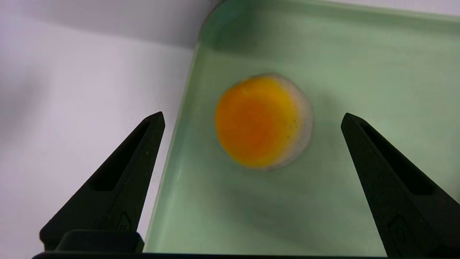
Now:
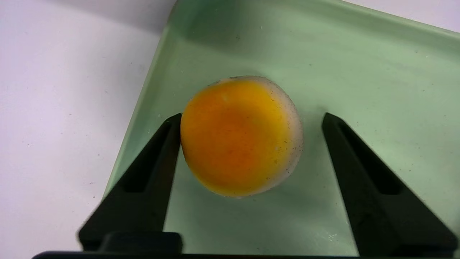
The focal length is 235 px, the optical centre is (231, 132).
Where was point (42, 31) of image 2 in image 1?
[108, 57]
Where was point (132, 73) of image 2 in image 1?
[175, 82]
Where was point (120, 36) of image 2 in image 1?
[163, 53]
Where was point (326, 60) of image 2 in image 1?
[333, 53]
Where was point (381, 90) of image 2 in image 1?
[384, 73]
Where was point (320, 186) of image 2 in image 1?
[335, 160]
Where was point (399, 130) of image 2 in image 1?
[403, 107]
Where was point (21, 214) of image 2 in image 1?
hidden
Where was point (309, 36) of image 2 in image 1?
[317, 35]
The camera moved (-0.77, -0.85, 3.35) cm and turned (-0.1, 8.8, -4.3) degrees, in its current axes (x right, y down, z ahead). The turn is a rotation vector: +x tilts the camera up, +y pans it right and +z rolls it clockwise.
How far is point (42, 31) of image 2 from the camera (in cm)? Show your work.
In image 1: (108, 57)
Lens distortion: small
With the camera's turn undone = (108, 57) rotated by (0.1, -8.8, 4.3) degrees = (64, 38)
Shift in x = 64 - 42 = 22 px
Pixels from centre = 64 - 231 = -167 px
Depth = (focal length * move right - pixels from centre * move ahead) / shift = (235 * (-0.77) - (-167) * 3.35) / 22 = (-180.95 - (-559.45)) / 22 = 378.5 / 22 = 17.2 cm
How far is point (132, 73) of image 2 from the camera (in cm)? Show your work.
In image 1: (175, 82)
Lens distortion: small
With the camera's turn undone = (175, 82) rotated by (0.1, -8.8, 4.3) degrees = (139, 73)
Shift in x = 139 - 132 = 7 px, too small to triangulate
Depth by eye: about 16.1 cm
